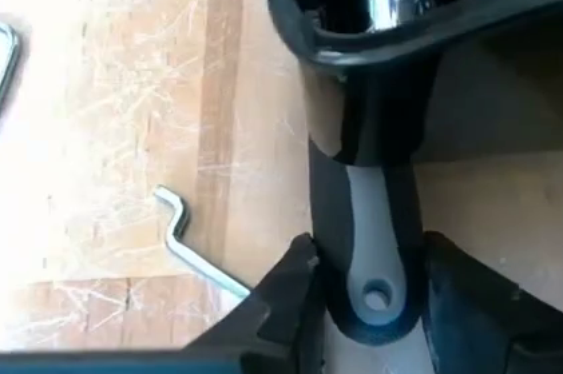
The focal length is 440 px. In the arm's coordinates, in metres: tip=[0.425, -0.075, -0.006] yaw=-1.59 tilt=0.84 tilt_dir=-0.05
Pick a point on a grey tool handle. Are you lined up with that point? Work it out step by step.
Grey tool handle: pixel (369, 262)
Going straight down, the gripper lands at: (366, 258)
Offset right in the picture ~ -0.002 m
Offset up in the picture ~ -0.006 m
Picture right, in the arm's axes = (cos(yaw), sin(yaw)) = (cos(-1.59), sin(-1.59)) = (-0.019, -1.000)
Picture up, in the arm's axes = (-sin(yaw), cos(yaw)) = (1.000, -0.019)
Move = offset right * picture right + offset up * picture up = -0.002 * (-0.019, -1.000) + (-0.006) * (1.000, -0.019) = (-0.006, 0.002) m
Target = tip + move = (0.425, -0.075) + (-0.006, 0.002) = (0.419, -0.073) m
Distance to move = sqrt((-0.006)**2 + 0.002**2) = 0.006 m
Lined up (within 0.02 m)? 0.006 < 0.02, so yes
